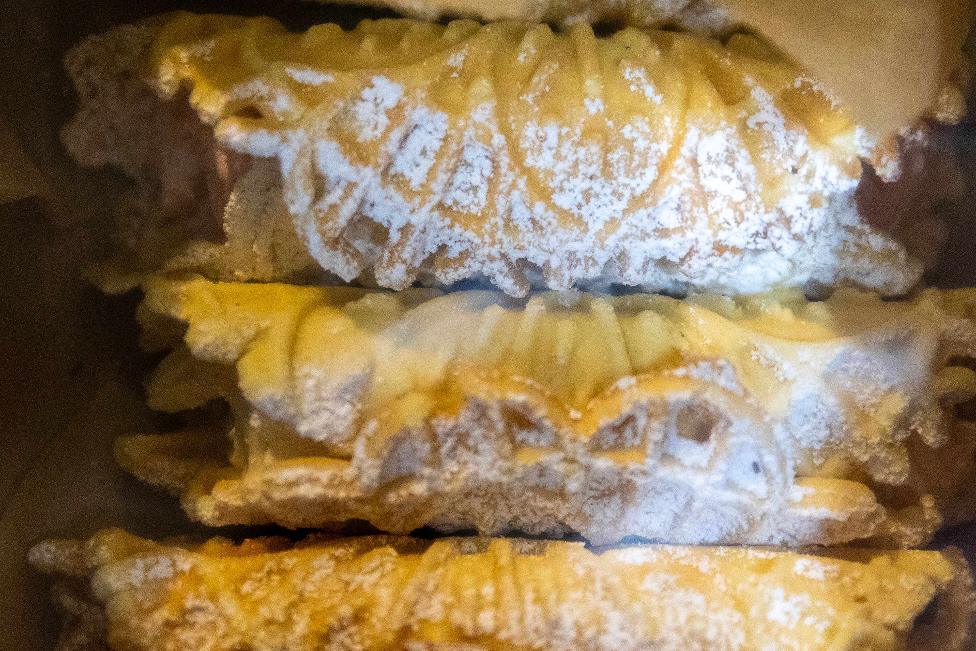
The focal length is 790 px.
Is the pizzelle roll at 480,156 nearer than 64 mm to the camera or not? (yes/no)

no

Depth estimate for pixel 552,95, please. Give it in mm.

109 mm

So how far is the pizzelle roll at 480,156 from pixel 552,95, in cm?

1.3 cm

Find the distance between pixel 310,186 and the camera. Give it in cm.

10.8 cm

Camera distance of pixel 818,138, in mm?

114 mm

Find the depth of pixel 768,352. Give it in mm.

122 mm

